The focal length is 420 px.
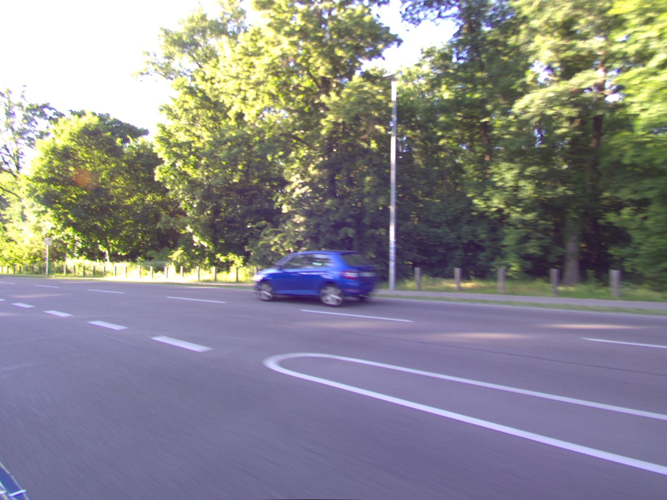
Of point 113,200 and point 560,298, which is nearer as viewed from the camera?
point 560,298

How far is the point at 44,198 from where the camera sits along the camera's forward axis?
97.4 feet

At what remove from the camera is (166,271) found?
1204 inches

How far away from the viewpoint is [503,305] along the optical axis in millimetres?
10410

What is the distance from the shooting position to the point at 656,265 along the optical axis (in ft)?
49.7

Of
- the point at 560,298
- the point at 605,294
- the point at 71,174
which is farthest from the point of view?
the point at 71,174

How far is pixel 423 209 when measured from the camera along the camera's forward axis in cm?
2145

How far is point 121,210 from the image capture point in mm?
33834

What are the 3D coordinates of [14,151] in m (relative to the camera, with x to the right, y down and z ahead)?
(-32.21, -9.70, 40.50)

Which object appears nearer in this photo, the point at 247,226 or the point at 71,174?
the point at 247,226

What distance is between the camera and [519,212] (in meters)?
17.5

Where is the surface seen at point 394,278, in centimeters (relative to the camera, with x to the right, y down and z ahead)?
(145, 67, 997)

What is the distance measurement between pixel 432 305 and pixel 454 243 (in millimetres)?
9974

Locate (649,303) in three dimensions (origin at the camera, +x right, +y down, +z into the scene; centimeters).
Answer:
(825, 136, 1127)

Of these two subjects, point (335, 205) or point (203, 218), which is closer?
point (335, 205)

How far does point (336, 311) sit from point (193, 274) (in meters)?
20.2

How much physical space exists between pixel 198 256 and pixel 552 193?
21179mm

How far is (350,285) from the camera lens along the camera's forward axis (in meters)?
10.5

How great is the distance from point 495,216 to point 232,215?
21.0 metres

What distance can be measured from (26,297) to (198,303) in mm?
8182

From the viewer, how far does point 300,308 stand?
1049 cm

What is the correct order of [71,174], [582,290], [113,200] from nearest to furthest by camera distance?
1. [582,290]
2. [71,174]
3. [113,200]

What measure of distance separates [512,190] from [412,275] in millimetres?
10238
